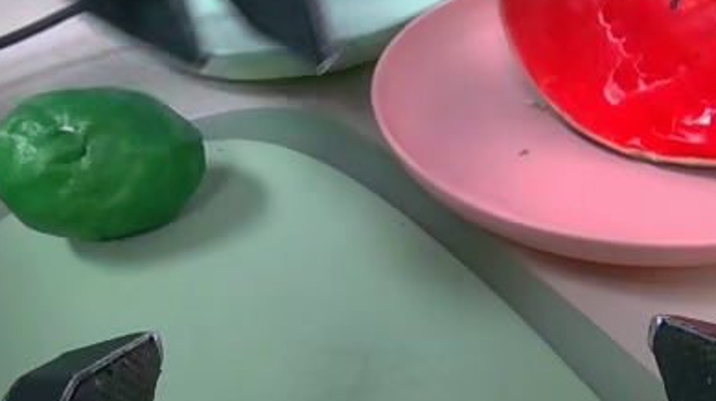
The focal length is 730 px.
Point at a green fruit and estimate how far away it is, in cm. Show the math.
Position in the image: (98, 162)
Opposite edges: (95, 89), (95, 240)
Size in pixels = 240 − 89 = 151 px
Actual size ≈ 5.0 cm
Distance from the camera = focal length × actual size ÷ size in pixels = 730 × 5.0 ÷ 151 = 24.2 cm
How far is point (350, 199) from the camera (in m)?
0.26
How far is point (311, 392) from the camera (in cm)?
21.0
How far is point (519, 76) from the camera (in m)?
0.31
